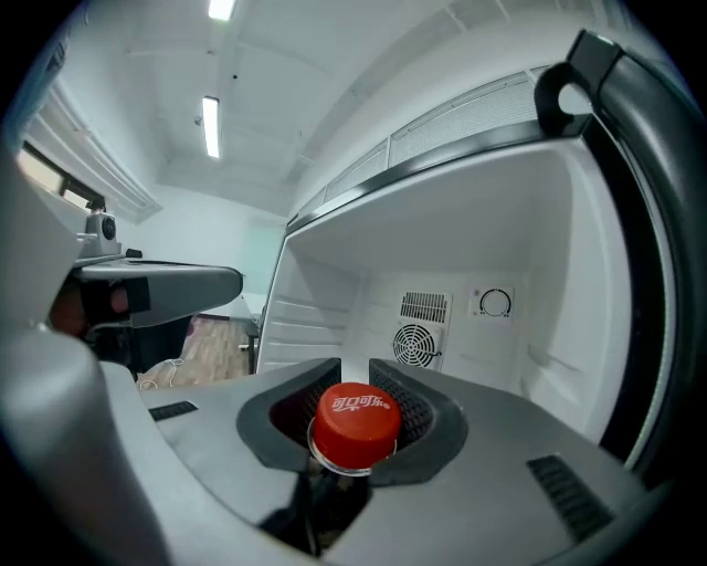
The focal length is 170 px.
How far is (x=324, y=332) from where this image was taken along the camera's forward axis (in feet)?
1.144

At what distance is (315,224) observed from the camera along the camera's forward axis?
0.683 ft

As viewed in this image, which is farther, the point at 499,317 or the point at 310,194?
the point at 310,194

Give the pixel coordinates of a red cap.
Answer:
[357,420]

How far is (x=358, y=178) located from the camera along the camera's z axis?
4.451 feet

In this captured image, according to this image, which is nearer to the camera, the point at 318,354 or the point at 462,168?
the point at 462,168

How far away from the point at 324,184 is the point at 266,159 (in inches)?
70.03

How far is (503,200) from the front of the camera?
82 millimetres

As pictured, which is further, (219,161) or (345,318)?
(219,161)

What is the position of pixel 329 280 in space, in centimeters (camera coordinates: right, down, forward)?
(-5.3, 0.3, 35.0)

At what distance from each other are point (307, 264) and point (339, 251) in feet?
0.277

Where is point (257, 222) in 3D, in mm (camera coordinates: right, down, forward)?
(-1965, -1144, 3035)

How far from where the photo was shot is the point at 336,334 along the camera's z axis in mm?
369

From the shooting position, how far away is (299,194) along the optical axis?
9.490 ft

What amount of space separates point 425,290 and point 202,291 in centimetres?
30.2

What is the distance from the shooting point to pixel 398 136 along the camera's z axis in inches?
39.56

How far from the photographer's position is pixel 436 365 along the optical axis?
0.790 ft

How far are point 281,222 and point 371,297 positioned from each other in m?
3.576
